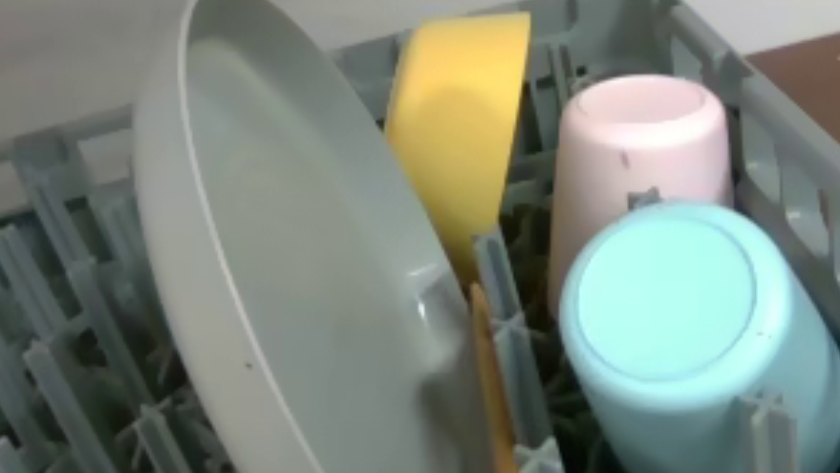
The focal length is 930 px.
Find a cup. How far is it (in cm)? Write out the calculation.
Position in the image: (692, 322)
Opposite edges: (631, 212), (749, 448)
Size in pixels = sqrt((749 - 631)**2 + (448 - 212)**2) = 264 px
True size ~ 6.5 cm
Distance from the camera = focal length * true size / size in pixels = 930 * 6.5 / 264 = 22.9 cm
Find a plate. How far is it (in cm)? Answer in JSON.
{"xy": [302, 273], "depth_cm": 28.2}
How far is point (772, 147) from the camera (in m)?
0.343
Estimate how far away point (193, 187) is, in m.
0.178
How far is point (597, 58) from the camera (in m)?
0.491
